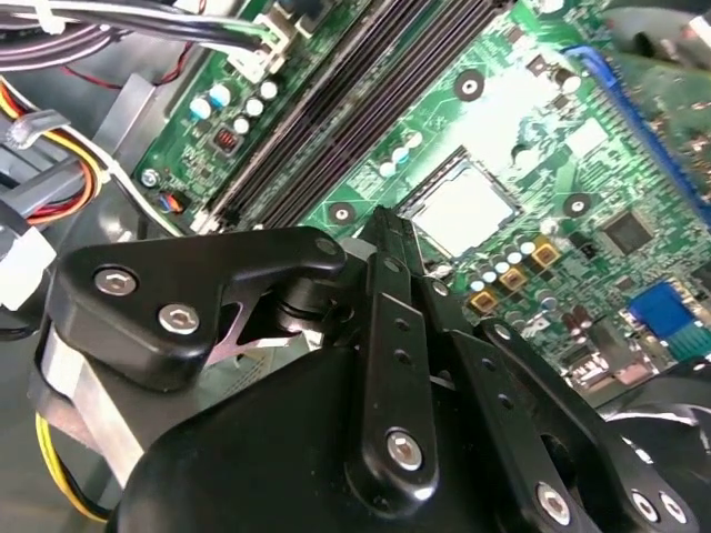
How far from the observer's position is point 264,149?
17.1cm

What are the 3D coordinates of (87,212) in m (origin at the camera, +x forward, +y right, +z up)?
(0.213, -0.131, 0.025)

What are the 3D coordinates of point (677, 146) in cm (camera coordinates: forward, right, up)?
(15.7, 11.6, 4.3)

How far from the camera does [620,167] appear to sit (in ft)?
0.617

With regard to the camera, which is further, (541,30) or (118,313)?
(541,30)

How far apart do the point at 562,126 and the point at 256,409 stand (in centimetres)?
17.0

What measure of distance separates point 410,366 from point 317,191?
0.408 ft

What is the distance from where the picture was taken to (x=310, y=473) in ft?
0.201

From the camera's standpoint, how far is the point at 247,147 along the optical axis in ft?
0.603

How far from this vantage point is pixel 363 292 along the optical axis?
105mm

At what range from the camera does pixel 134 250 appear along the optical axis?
0.266 feet

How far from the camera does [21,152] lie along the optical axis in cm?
19.1

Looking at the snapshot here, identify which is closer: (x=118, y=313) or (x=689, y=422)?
(x=118, y=313)

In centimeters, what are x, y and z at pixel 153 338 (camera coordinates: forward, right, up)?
(6.7, -3.1, -1.1)

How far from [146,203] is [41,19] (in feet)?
0.298

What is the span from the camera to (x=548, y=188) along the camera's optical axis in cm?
19.4

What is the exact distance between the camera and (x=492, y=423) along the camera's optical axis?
0.253 ft

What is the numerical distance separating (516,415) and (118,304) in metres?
0.072

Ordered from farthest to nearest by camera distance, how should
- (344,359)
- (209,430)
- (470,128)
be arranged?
(470,128), (344,359), (209,430)

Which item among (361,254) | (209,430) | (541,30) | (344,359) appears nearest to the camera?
(209,430)

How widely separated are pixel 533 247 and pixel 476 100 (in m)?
0.071

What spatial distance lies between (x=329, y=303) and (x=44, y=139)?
0.131m

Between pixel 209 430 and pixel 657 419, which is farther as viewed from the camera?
pixel 657 419
